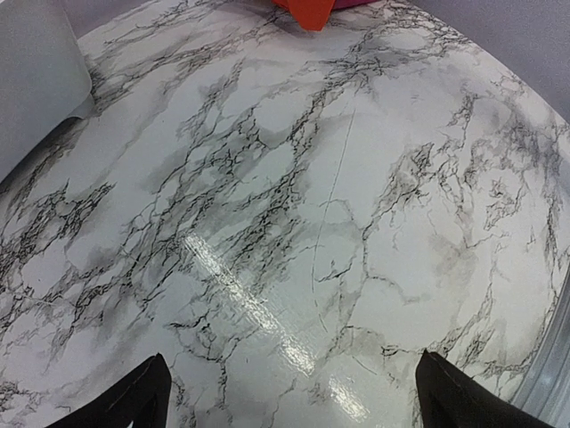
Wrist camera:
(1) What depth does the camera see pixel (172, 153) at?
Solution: 25.0cm
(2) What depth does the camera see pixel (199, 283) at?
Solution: 20.7cm
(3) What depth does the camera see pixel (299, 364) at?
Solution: 18.9cm
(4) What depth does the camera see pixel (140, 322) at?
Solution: 19.2cm
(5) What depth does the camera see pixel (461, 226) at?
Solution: 23.9cm
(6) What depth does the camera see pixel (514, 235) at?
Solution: 24.0cm
